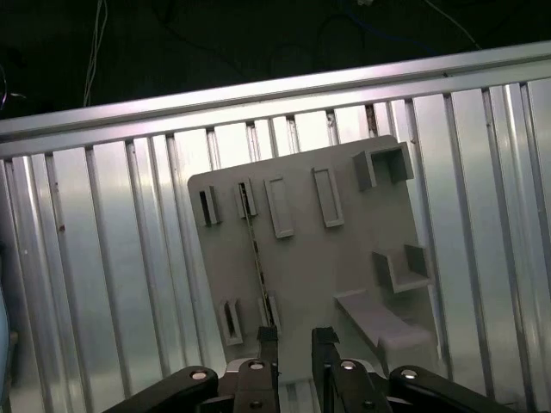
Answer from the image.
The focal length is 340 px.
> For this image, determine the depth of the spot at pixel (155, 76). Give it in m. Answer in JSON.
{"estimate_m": 1.129}
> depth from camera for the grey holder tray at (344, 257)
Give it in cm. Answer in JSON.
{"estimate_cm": 32.8}
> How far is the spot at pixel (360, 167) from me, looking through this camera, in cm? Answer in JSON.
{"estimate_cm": 31.1}
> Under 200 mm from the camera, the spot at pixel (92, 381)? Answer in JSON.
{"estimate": false}
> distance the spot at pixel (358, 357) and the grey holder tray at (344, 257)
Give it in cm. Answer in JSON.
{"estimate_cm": 9.9}
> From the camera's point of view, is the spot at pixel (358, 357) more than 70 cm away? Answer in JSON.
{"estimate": false}
